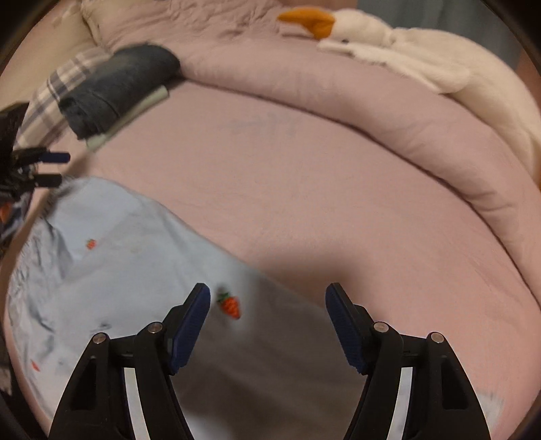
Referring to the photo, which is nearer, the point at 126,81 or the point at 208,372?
the point at 208,372

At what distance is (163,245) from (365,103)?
27.0 centimetres

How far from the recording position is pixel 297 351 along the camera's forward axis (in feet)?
0.417

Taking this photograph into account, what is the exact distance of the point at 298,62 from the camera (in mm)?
219

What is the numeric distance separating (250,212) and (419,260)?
16.4 cm

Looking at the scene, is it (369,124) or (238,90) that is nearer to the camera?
(369,124)

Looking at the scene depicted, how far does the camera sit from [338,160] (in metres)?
0.208

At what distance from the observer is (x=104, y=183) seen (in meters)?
0.196

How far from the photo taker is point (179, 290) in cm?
14.7

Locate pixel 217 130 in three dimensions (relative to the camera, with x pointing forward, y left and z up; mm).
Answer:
(230, 65, 124)

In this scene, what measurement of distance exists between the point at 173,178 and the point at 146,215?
47 millimetres

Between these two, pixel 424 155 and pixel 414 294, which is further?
pixel 424 155

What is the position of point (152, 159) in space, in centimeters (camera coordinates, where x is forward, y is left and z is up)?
(21.1, 14.0, 8.7)

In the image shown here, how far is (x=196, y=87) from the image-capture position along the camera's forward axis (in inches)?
11.57

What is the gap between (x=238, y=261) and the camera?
0.158 m

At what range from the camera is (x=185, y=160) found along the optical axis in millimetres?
207

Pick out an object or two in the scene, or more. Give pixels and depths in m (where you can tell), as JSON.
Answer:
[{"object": "plaid cloth", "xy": [57, 91]}, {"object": "white plush goose", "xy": [399, 51]}, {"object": "rolled pink duvet", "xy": [338, 91], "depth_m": 0.209}]

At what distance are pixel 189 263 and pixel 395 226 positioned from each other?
0.613 feet
